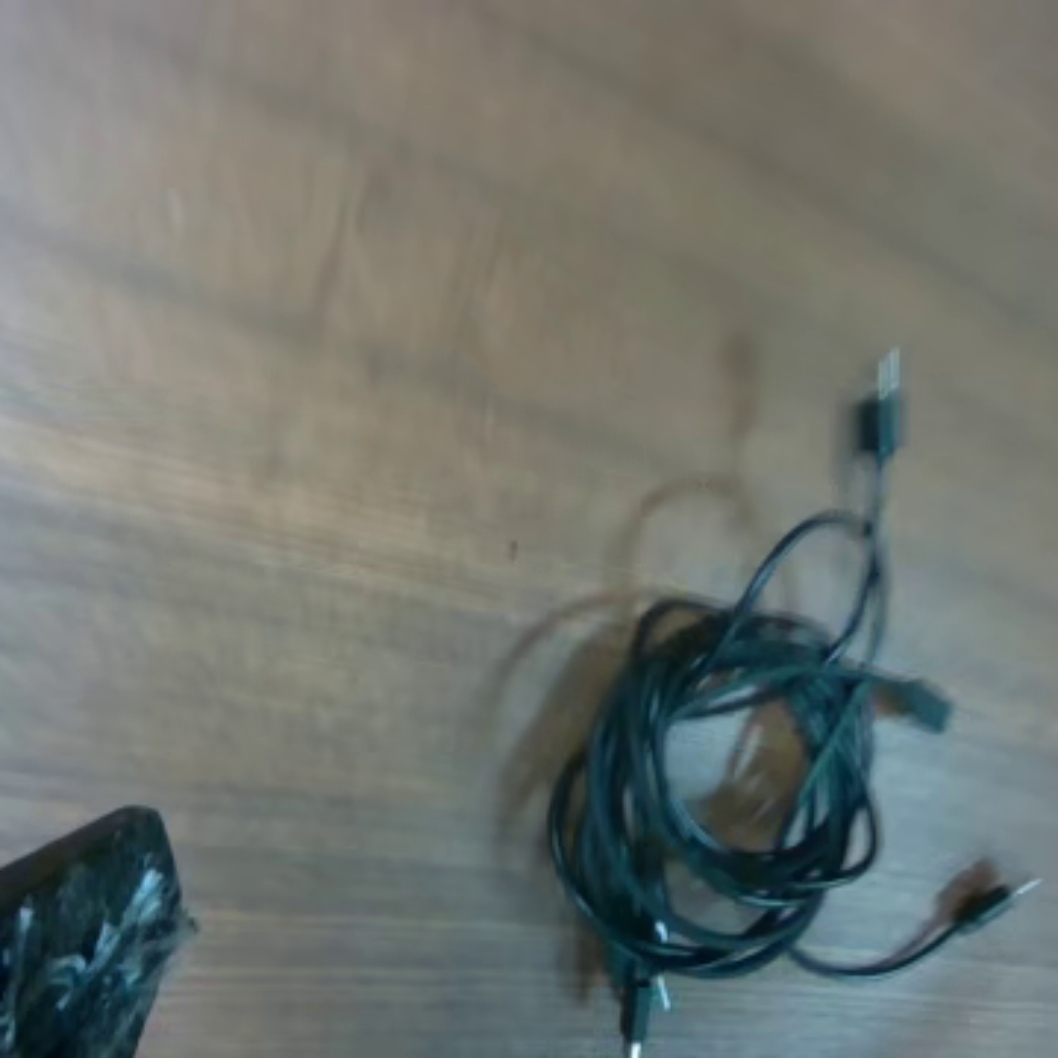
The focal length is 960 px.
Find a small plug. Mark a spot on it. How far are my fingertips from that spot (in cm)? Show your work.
Where the fingertips would meet: pixel (633, 868), depth ≈ 9.5 cm
Small plug: pixel (880, 409), depth ≈ 32.1 cm
Ahead = object depth − fingertip depth = 32.1 − 9.5 = 22.6 cm
Right of the fingertips ≈ 8.1 cm
Down from the fingertips ≈ -7.5 cm
Distance = √(ahead² + right² + down²) = √(22.6² + 8.1² + (-7.5)²) = 25.2 cm
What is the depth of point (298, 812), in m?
0.226
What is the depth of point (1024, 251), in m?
0.368
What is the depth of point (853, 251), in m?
0.322
